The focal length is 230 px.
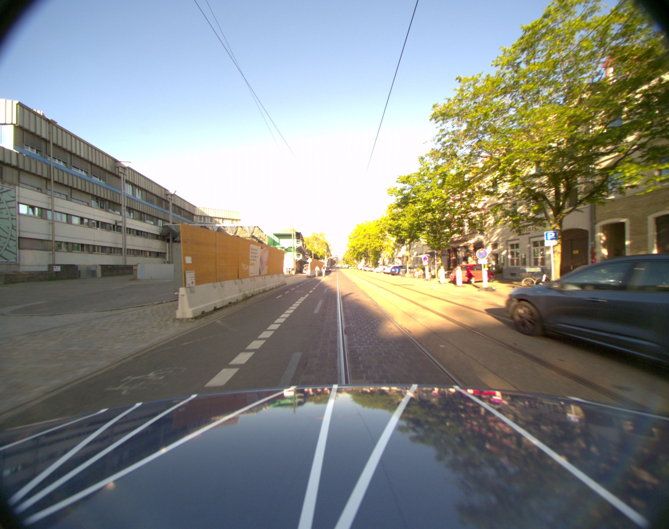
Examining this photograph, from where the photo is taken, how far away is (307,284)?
21.1m

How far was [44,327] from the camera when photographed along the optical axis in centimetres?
679

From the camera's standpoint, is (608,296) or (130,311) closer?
(608,296)

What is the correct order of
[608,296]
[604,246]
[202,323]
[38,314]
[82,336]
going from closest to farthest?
[608,296]
[82,336]
[202,323]
[38,314]
[604,246]

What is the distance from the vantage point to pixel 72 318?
805cm

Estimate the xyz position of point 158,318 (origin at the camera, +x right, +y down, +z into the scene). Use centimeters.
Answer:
(-603, 175, 797)

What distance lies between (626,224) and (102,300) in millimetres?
26696

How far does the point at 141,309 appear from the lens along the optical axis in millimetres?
9339

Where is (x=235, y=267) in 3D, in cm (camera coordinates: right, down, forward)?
(-467, 4, 1096)

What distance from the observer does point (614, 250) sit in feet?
44.3

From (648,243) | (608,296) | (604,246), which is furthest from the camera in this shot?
(604,246)

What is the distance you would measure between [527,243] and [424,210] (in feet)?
27.1

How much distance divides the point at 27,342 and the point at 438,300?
531 inches

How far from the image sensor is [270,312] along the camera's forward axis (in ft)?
29.3

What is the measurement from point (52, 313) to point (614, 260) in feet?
88.1

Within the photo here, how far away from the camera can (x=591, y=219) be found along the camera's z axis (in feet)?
45.2

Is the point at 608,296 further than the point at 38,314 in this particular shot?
No

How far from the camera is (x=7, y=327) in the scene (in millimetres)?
6816

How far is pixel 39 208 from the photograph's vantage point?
22170mm

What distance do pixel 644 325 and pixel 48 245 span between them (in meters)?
37.7

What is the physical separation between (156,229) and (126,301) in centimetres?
3597

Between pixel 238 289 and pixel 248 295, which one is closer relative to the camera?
pixel 238 289

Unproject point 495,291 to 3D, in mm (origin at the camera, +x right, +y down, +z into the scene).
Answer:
(10044, 1509, 14760)
